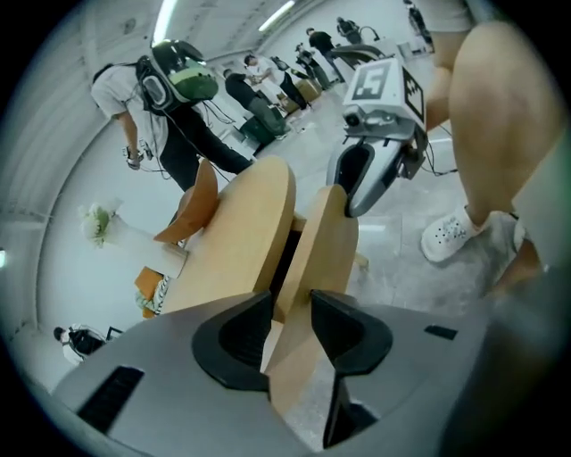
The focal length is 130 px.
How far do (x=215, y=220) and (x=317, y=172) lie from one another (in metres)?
0.94

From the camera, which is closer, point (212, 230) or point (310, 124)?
point (212, 230)

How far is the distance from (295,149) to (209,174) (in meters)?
1.59

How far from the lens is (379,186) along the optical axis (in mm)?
126

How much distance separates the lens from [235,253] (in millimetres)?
145

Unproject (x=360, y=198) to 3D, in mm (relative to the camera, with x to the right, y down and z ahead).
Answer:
(78, -31, 134)

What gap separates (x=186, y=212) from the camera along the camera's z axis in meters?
0.23

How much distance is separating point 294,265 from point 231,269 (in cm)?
6.9

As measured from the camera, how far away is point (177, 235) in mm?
241

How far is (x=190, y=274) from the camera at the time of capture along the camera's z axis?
0.23m

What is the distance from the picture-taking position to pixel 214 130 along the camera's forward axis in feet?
7.44

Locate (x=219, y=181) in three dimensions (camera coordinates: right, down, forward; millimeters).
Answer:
(-1068, -696, 1876)

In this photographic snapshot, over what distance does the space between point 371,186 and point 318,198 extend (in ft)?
0.20

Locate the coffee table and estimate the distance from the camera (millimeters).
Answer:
(241, 231), 160 millimeters

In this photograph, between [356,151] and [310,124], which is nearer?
[356,151]

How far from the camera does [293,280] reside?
4.10 inches

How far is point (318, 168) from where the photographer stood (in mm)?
1045

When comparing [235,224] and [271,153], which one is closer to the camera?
[235,224]
